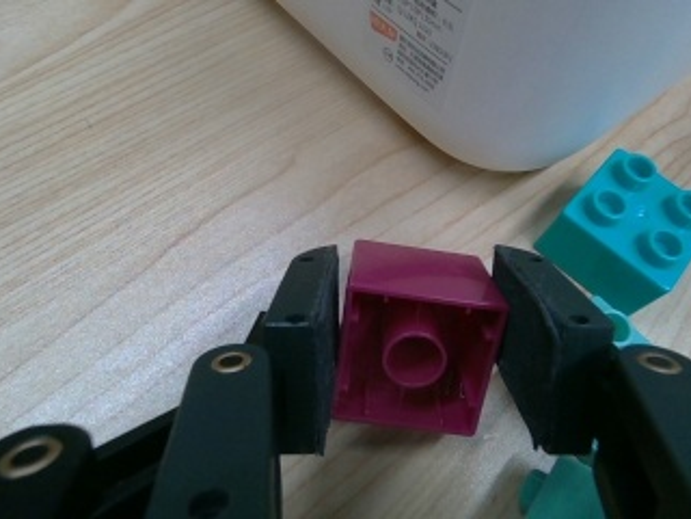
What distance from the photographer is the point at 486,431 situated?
10.8cm

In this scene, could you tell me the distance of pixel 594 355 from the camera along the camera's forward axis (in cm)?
6.8

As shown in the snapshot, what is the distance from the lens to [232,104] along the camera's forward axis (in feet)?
0.486

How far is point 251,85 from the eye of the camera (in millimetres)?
153

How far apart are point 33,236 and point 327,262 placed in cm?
8.4

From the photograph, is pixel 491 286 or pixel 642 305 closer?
pixel 491 286

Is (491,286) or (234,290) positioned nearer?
(491,286)

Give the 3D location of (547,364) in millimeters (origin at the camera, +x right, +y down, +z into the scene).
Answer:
(31, 16, 71)

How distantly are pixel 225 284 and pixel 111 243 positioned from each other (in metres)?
0.032

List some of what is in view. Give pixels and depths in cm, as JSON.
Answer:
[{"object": "magenta brick", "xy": [413, 334], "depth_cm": 8.1}]

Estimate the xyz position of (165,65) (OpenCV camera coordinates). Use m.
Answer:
(-0.058, -0.062, 0.154)

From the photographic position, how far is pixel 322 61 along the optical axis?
16.0cm

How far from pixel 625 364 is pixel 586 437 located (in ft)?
0.053

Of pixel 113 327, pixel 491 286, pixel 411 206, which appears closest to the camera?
pixel 491 286

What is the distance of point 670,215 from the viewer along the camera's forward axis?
116 mm

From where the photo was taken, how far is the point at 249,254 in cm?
12.5

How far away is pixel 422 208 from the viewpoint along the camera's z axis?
13.5cm

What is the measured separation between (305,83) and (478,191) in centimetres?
6.7
